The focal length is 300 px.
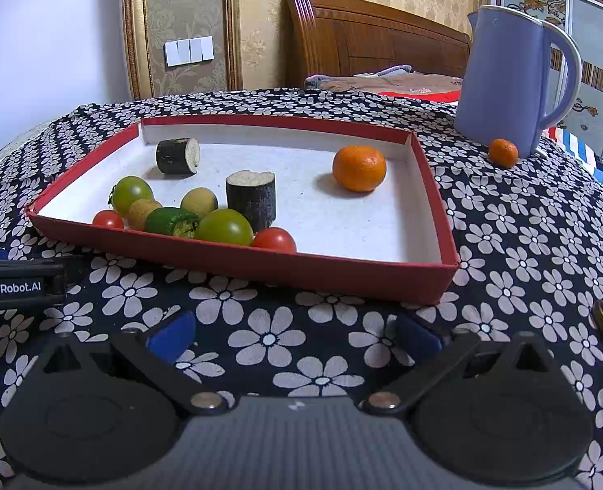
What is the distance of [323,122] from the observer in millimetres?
291

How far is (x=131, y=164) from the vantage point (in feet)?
0.963

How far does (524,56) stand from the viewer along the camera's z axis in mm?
285

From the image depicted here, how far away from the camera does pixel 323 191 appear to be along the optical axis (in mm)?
249

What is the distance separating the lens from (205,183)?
259 millimetres

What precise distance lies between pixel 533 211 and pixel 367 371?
24.8 centimetres

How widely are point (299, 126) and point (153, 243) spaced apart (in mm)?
199

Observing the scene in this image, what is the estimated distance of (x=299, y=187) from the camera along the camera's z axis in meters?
0.253

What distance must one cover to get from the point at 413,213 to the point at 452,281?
0.067 metres

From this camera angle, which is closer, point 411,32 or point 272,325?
point 272,325

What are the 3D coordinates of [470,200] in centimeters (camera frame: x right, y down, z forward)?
(15.5, -4.0, 24.7)

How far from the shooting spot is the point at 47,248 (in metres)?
0.192

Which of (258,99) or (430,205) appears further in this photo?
(258,99)

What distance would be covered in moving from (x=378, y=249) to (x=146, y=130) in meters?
0.305

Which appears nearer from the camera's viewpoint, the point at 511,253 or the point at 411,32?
the point at 511,253

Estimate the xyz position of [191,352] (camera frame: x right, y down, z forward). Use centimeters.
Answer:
(-5.5, 5.4, 13.8)

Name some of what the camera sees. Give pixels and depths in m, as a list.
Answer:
- small orange (503, 152): 0.316 m
- red tray (239, 262): 0.162 m
- blue jug (512, 75): 0.313 m
- green fruit (172, 221): 0.175 m

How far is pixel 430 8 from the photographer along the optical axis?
1451 millimetres
